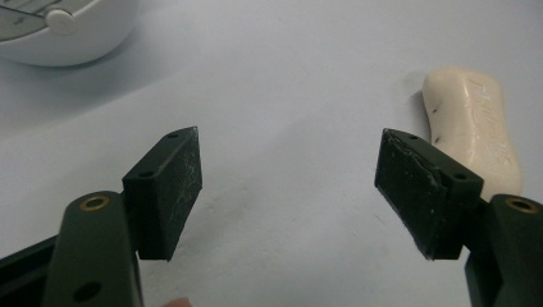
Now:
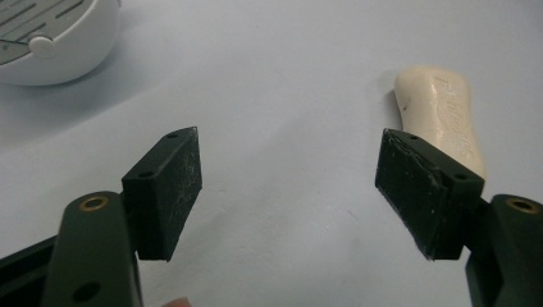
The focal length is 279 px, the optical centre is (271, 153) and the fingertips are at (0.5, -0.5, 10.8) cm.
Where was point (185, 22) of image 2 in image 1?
[206, 10]
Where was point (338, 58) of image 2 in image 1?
[364, 56]
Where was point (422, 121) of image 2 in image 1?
[455, 125]
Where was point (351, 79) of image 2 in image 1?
[377, 79]
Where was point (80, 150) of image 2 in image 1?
[89, 138]
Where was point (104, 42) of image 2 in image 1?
[123, 24]
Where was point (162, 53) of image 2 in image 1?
[181, 40]
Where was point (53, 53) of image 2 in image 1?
[71, 29]
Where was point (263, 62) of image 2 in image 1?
[286, 56]
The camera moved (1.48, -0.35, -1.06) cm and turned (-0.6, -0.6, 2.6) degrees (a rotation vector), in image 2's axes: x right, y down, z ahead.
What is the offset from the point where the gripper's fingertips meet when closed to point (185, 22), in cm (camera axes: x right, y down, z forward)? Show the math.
Match in image 1: (206, 10)
Lens distortion: small
Without the rotation = (206, 10) rotated by (0.6, 0.6, -2.6) degrees = (202, 10)
Shift in x = 202 - 185 = 17 px
Pixels from centre = 202 - 271 = -69 px
Depth = (focal length * move right - pixels from centre * move ahead) / shift = (279 * 1.48 - (-69) * (-1.06)) / 17 = (412.92 - 73.14) / 17 = 339.78 / 17 = 20.0 cm
Right of the camera ≈ -6.3 cm
Down from the camera ≈ -9.5 cm
From the fingertips = (right, down, depth) - fingertips = (-6.3, -9.5, 20.0) - (0.5, -0.5, 10.8) = (-6.8, -9.0, 9.2) cm
Between the fingers? no
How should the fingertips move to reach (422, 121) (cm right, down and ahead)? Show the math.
Match in image 1: (455, 125)
Lens distortion: small
Without the rotation = (455, 125) rotated by (0.6, 0.6, -2.6) degrees = (458, 113)
Shift in x = 458 - 422 = 36 px
Pixels from centre = 458 - 271 = 187 px
Depth = (focal length * move right - pixels from centre * move ahead) / shift = (279 * 1.48 - 187 * (-1.06)) / 36 = (412.92 - (-198.22)) / 36 = 611.14 / 36 = 17.0 cm
Right of the camera = (x - centre x) * depth / focal length = (422 - 271) * 17.0 / 279 = 9.2 cm
Down from the camera = (y - centre y) * depth / focal length = (121 - 153) * 17.0 / 279 = -1.9 cm
From the fingertips = (right, down, depth) - fingertips = (9.2, -1.9, 17.0) - (0.5, -0.5, 10.8) = (8.7, -1.4, 6.2) cm
Between the fingers? no
